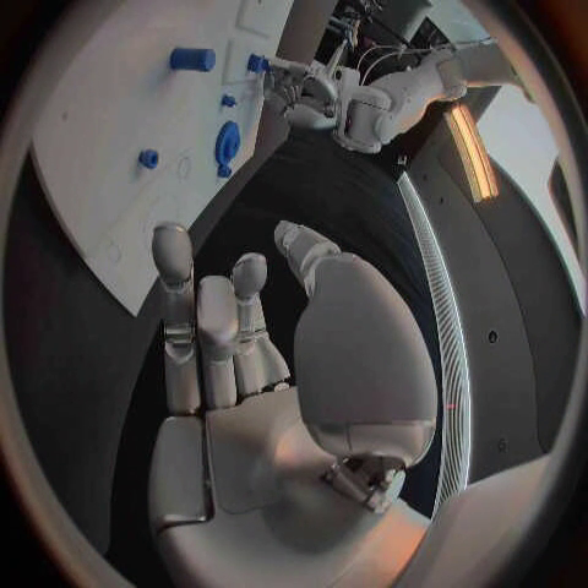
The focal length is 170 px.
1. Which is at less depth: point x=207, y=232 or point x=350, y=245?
point x=207, y=232
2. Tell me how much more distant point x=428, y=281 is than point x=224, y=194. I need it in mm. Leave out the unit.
1018
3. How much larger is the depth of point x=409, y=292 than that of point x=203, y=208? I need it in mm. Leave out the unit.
916
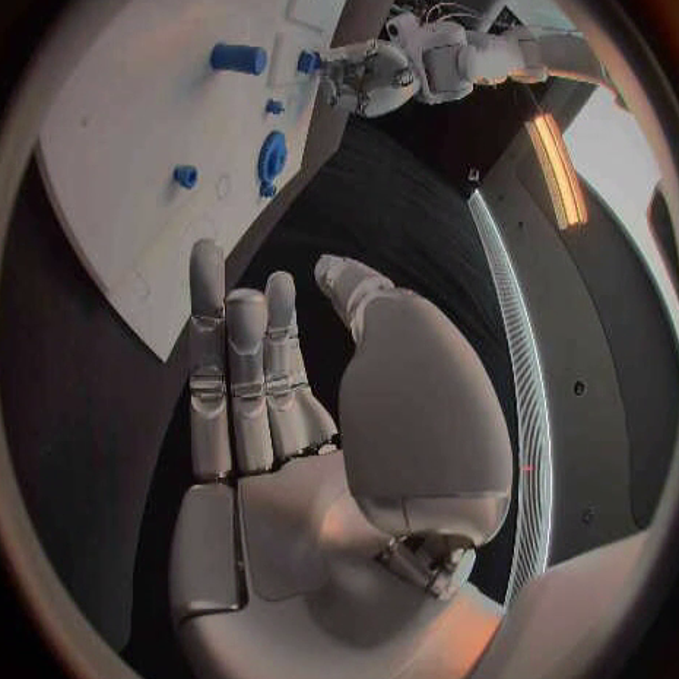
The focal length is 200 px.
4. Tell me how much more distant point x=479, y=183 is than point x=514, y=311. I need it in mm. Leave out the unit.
673
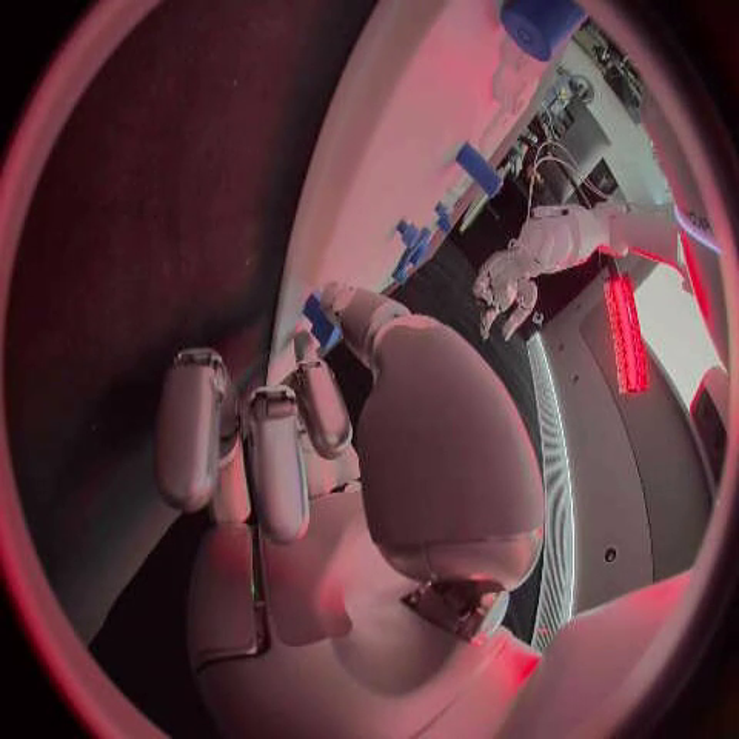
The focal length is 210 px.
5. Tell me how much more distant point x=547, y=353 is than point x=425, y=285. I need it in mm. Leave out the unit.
343
